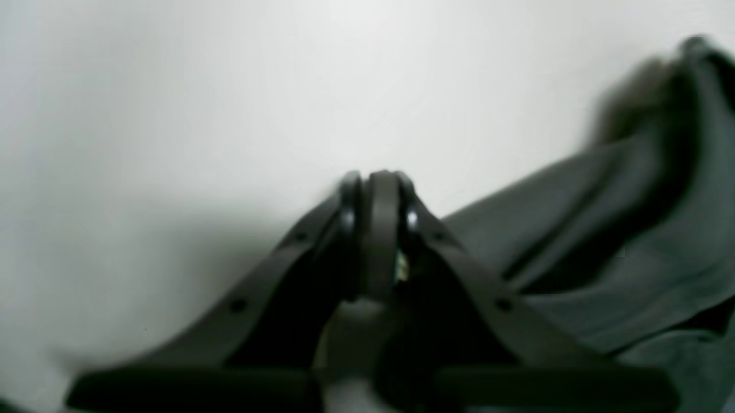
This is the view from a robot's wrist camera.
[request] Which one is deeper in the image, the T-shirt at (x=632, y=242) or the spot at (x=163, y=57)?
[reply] The T-shirt at (x=632, y=242).
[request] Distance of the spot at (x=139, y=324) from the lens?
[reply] Approx. 13.6 centimetres.
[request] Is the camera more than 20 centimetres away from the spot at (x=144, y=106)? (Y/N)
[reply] N.
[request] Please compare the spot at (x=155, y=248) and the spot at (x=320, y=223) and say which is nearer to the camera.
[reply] The spot at (x=320, y=223).
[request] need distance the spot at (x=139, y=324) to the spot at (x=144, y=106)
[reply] Approx. 9.5 centimetres.
